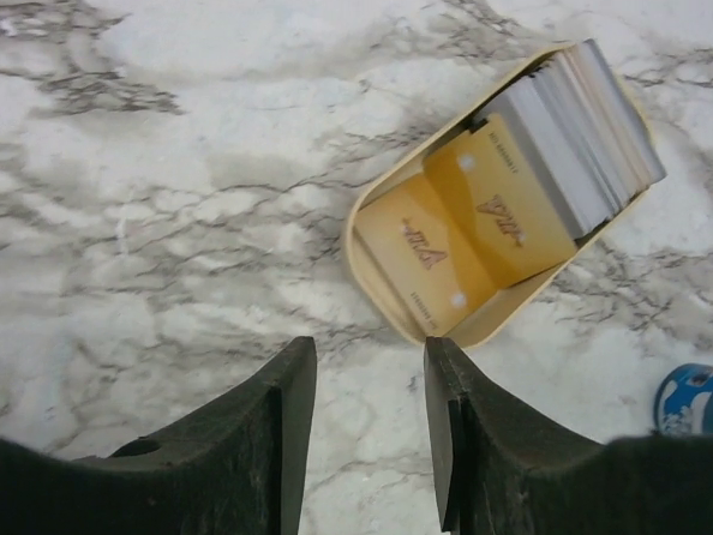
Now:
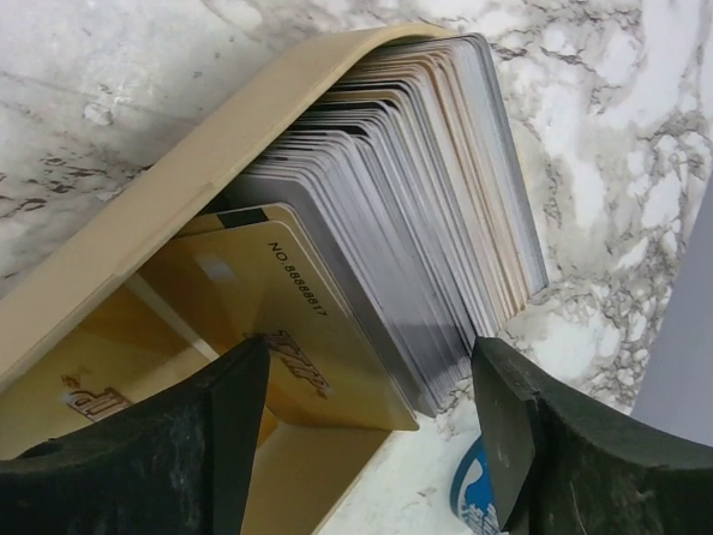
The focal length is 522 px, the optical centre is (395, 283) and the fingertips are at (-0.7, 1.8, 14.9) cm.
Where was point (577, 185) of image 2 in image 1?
out of view
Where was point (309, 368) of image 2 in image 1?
[511, 222]
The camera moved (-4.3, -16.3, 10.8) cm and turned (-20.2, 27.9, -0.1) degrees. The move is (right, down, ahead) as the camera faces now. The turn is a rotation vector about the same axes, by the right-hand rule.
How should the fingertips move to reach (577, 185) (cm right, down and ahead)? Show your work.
In image 1: out of view, so can't triangulate
Depth by eye: about 27.9 cm
Right of the camera = (x - centre x) * depth / focal length = (577 - 395) * 27.9 / 522 = 9.7 cm
Down from the camera = (y - centre y) * depth / focal length = (185 - 283) * 27.9 / 522 = -5.2 cm
Offset = (right, down, depth) - fingertips = (9.7, -5.2, 27.9) - (-0.7, 1.8, 14.9) = (10.4, -7.0, 13.0) cm
Would closing now pinch that exact spot? no
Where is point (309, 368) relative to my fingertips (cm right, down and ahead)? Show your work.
In image 1: (511, 222)
Lens distortion: small
With the camera's turn undone = (511, 222) rotated by (20.2, -27.9, 0.1) degrees = (247, 13)
Shift in y = 13 - 368 = -355 px
Pixels from centre = 13 - 283 = -270 px
Depth = (focal length * move down - pixels from centre * move ahead) / shift = (522 * (-16.3) - (-270) * 10.8) / (-355) = (-8508.6 - (-2916)) / (-355) = -5592.6 / (-355) = 15.8 cm
Right of the camera = (x - centre x) * depth / focal length = (309 - 395) * 15.8 / 522 = -2.6 cm
Down from the camera = (y - centre y) * depth / focal length = (368 - 283) * 15.8 / 522 = 2.6 cm
Offset = (right, down, depth) - fingertips = (-2.6, 2.6, 15.8) - (-0.7, 1.8, 14.9) = (-1.9, 0.8, 0.9) cm
Would closing now pinch that exact spot? maybe
